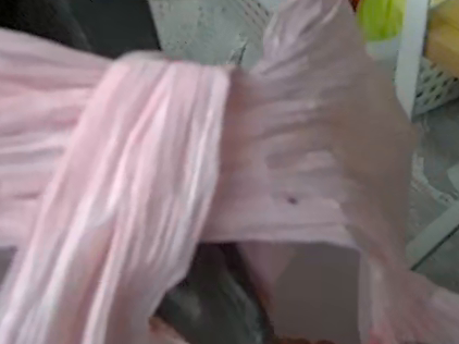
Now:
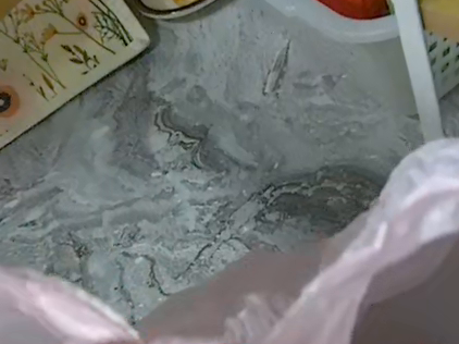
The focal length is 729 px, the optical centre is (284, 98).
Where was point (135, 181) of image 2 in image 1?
hidden
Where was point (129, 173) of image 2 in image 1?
hidden
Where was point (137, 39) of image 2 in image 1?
out of view
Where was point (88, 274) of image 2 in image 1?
hidden
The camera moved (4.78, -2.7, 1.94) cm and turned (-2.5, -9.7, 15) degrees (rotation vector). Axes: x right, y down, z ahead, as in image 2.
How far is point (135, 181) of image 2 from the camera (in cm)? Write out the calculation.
Same point in image 1: hidden, so can't triangulate
Estimated depth ~ 49.0 cm
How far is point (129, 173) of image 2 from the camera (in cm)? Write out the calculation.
Same point in image 1: hidden, so can't triangulate
Estimated depth ~ 49.7 cm
